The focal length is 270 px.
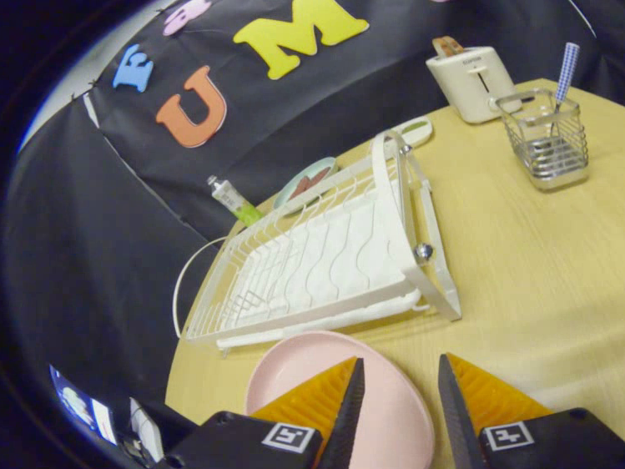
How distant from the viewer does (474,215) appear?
263mm

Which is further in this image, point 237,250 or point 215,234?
point 215,234

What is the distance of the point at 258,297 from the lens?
40.8 centimetres

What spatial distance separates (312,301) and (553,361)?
27.1cm

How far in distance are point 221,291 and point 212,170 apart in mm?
587

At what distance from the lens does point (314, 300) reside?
327mm

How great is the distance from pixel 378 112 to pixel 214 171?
634 mm

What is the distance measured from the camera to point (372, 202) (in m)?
0.434

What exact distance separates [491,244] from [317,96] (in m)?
0.725

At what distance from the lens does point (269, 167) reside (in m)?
0.911

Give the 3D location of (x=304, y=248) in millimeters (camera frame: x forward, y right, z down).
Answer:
(451, -13, 26)

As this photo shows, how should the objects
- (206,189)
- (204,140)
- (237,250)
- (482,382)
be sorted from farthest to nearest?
(206,189) > (204,140) > (237,250) > (482,382)

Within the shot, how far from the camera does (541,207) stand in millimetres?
204

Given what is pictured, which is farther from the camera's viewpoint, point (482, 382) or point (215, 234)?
point (215, 234)

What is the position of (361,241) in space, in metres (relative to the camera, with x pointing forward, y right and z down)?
(0.362, 0.067, 0.011)

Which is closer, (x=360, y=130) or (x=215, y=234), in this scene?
(x=360, y=130)

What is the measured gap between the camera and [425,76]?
1.949ft

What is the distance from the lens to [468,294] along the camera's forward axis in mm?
194

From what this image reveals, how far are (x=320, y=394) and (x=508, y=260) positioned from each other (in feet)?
0.664

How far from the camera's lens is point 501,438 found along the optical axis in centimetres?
3.9

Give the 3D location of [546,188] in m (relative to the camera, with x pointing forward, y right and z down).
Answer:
(0.207, 0.245, -0.067)

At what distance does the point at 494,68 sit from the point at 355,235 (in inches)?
16.00

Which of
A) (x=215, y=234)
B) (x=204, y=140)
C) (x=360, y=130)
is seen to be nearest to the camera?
(x=360, y=130)
